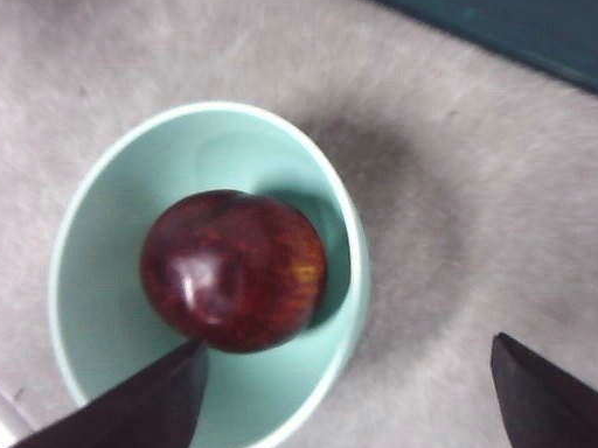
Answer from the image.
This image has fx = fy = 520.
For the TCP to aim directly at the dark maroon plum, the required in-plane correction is 3.7 cm to the left and 0.0 cm up.
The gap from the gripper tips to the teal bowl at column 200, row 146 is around 11.8 cm.
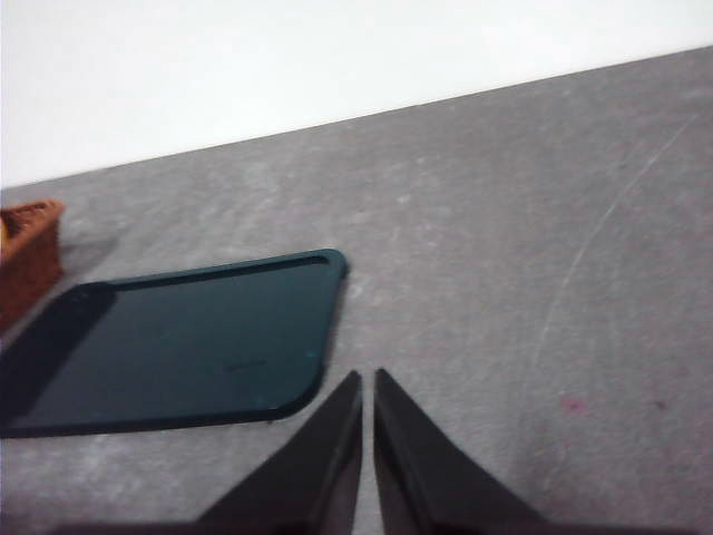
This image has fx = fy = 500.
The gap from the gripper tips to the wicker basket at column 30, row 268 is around 44.3 cm.
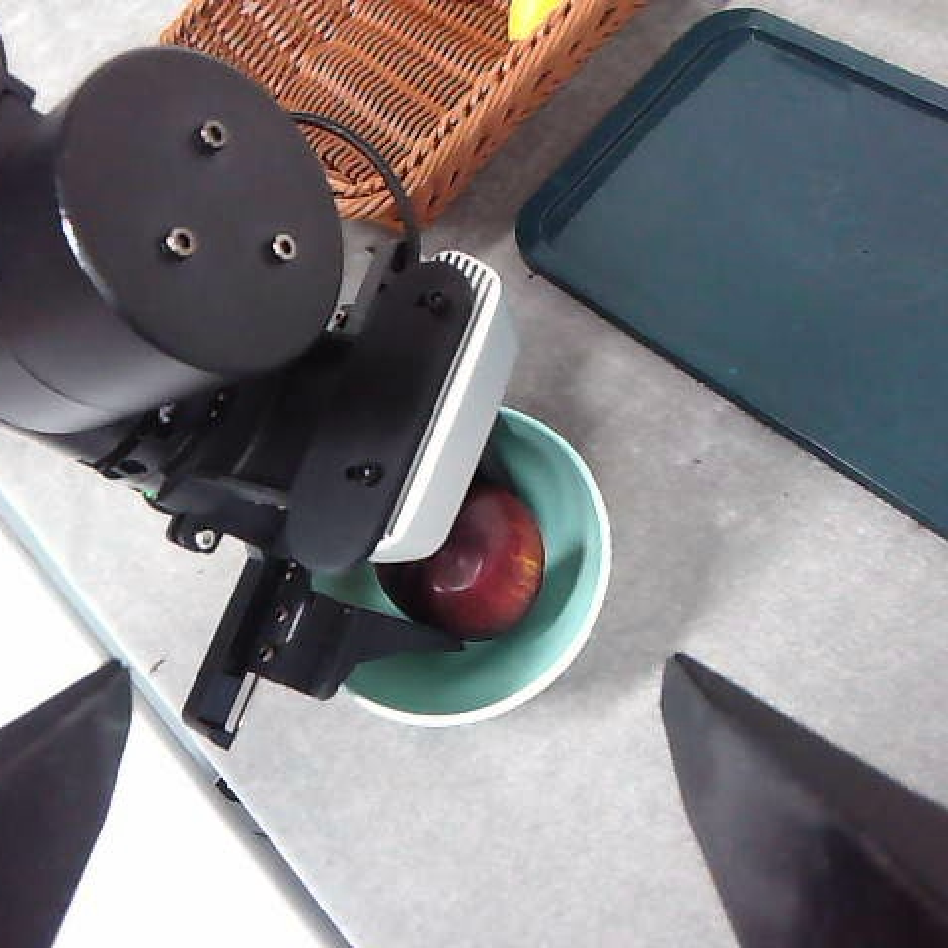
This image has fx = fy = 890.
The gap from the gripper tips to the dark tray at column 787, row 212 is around 33.8 cm.
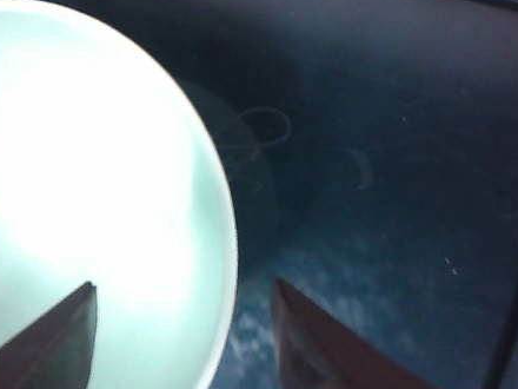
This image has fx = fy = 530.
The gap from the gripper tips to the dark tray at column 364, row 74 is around 8.8 cm.
